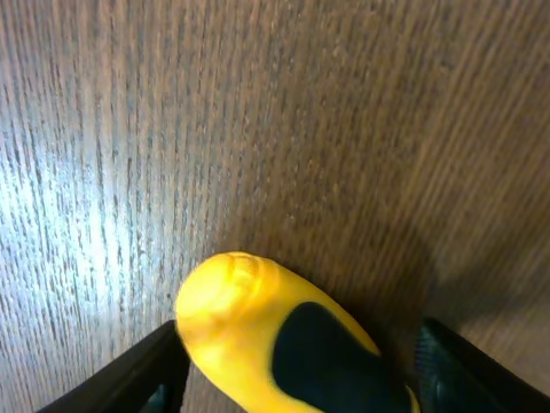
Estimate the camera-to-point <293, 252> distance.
That's 3.6 in.
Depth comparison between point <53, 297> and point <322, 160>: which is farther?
Probably point <53, 297>.
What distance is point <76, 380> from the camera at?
4.8 in, roughly.
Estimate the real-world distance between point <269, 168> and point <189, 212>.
Looks like 0.9 in.
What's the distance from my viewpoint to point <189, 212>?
Somewhere near 3.5 in.
